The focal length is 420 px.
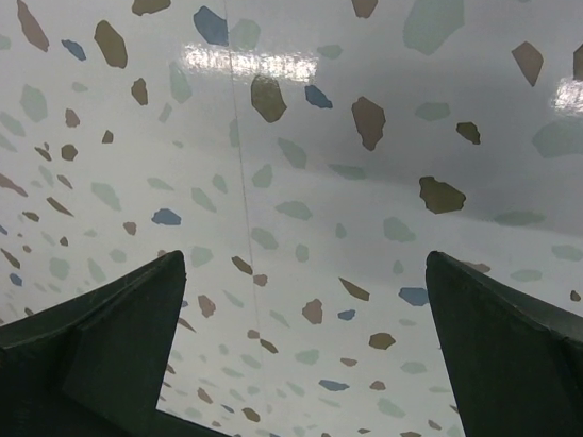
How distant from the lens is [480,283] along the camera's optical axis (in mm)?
107

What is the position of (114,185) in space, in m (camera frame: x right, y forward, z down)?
(-0.094, 0.225, -0.018)

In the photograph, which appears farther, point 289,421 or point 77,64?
point 289,421

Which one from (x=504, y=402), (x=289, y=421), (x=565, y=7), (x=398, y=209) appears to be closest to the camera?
(x=504, y=402)

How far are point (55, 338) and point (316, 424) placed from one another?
26.6 cm

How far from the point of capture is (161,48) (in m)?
0.167

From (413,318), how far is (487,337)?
111 mm

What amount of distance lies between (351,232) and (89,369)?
124mm

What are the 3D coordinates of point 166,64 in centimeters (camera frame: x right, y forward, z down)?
(-5.1, 17.0, -6.3)

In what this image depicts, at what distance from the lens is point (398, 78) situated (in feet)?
0.462

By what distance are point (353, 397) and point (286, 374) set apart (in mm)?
45

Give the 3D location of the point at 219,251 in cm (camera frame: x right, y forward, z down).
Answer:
(-3.8, 22.7, 1.8)

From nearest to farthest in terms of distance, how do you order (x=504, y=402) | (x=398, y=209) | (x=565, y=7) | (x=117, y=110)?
(x=504, y=402) < (x=565, y=7) < (x=398, y=209) < (x=117, y=110)

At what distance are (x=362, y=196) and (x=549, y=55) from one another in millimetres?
82

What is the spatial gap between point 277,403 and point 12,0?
0.915 ft

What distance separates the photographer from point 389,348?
0.737 feet

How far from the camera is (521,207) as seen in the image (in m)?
0.152

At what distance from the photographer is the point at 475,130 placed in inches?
5.59

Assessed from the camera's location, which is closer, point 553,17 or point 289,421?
point 553,17

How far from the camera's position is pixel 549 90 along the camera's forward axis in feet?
0.415

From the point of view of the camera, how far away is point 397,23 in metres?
0.131

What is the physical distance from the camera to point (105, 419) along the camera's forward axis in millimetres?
94
